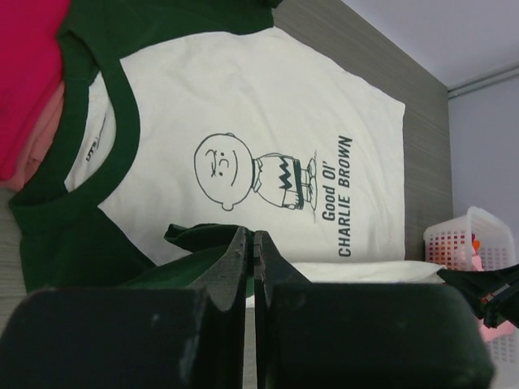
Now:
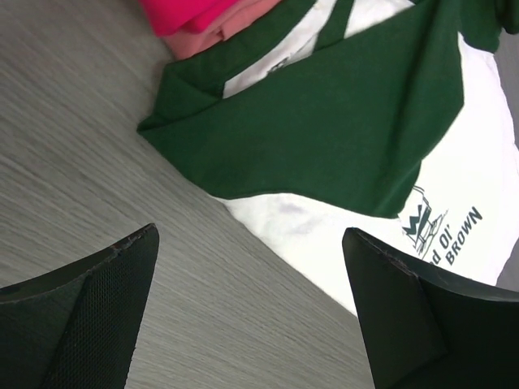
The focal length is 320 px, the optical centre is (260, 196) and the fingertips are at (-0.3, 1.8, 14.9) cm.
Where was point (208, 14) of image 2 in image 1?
[8, 162]
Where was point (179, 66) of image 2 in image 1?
[21, 196]
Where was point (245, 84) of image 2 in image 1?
[77, 175]
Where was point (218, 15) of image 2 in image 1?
[18, 157]
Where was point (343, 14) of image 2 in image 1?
[122, 85]
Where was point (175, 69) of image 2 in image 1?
[16, 201]
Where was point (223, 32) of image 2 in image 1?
[36, 158]
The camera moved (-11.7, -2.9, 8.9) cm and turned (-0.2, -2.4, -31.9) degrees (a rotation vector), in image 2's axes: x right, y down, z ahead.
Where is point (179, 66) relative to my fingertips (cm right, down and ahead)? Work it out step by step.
Same point in image 1: (21, 196)
Lens distortion: small
Corrected for the turn = (21, 196) rotated by (0.2, 2.4, 31.9) degrees = (76, 76)
Parallax in x = 76 − 179 = -103 px
Pixels from centre = 76 − 260 = -184 px
Depth = (focal length × move right − pixels from centre × move ahead) ÷ parallax = (320 × (-11.7) − (-184) × 8.9) ÷ (-103) = (-3744 − (-1637.6)) ÷ (-103) = -2106.4 ÷ (-103) = 20.5 cm
Right of the camera = (x − centre x) × depth ÷ focal length = (179 − 260) × 20.5 ÷ 320 = -5.2 cm
Down from the camera = (y − centre y) × depth ÷ focal length = (66 − 196) × 20.5 ÷ 320 = -8.3 cm
Offset = (right, down, depth) − fingertips = (-5.2, -8.3, 20.5) − (-0.3, 1.8, 14.9) = (-4.9, -10.1, 5.6) cm
Between the fingers? no
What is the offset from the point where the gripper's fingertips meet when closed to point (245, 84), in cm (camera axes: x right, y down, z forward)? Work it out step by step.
Same point in image 1: (77, 175)
Lens distortion: small
Corrected for the turn = (77, 175) rotated by (0.2, 2.4, 31.9) degrees = (132, 86)
Parallax in x = 132 − 245 = -113 px
Pixels from centre = 132 − 260 = -128 px
Depth = (focal length × move right − pixels from centre × move ahead) ÷ parallax = (320 × (-11.7) − (-128) × 8.9) ÷ (-113) = (-3744 − (-1139.2)) ÷ (-113) = -2604.8 ÷ (-113) = 23.1 cm
Right of the camera = (x − centre x) × depth ÷ focal length = (245 − 260) × 23.1 ÷ 320 = -1.1 cm
Down from the camera = (y − centre y) × depth ÷ focal length = (84 − 196) × 23.1 ÷ 320 = -8.1 cm
Offset = (right, down, depth) − fingertips = (-1.1, -8.1, 23.1) − (-0.3, 1.8, 14.9) = (-0.8, -9.9, 8.2) cm
Between the fingers? no
